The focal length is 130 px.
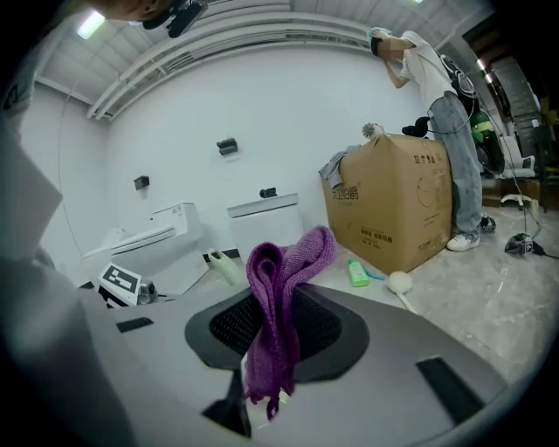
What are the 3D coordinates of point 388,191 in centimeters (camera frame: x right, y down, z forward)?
(45.1, -12.7, 45.8)

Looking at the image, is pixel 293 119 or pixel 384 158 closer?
pixel 384 158

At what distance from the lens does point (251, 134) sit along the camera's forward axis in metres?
1.083

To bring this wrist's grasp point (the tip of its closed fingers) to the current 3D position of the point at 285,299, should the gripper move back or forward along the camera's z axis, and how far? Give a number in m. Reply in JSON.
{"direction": "back", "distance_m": 0.019}

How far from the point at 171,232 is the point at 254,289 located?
3.039 ft

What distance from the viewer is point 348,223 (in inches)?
33.52

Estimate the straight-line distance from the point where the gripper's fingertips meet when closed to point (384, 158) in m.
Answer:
0.620

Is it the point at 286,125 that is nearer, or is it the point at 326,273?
the point at 326,273

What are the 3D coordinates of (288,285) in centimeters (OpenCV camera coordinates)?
(0.5, 4.5, 8.8)

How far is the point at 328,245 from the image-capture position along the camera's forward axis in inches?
3.73

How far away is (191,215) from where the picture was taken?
927 mm

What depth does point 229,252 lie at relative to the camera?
1.245m

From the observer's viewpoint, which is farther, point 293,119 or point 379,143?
point 293,119

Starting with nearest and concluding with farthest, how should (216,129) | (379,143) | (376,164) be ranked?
(379,143) → (376,164) → (216,129)

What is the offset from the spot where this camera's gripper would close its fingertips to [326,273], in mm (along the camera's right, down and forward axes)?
(268, 251, 608)

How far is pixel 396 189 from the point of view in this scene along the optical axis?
0.419m

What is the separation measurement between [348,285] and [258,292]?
0.648 meters

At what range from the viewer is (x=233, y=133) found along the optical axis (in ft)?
3.513

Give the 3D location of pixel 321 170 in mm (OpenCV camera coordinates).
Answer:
(313, -395, 955)

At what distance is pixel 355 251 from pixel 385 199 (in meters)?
0.475

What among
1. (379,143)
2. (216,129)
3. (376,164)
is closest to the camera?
(379,143)

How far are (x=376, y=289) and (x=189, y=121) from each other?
2.002m

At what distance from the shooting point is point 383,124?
1.110 metres

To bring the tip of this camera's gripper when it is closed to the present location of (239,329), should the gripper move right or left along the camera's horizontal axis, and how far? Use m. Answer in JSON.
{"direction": "left", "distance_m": 0.019}

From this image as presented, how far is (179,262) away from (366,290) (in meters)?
1.135

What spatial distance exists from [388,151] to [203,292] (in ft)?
4.043

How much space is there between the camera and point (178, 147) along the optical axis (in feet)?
3.439
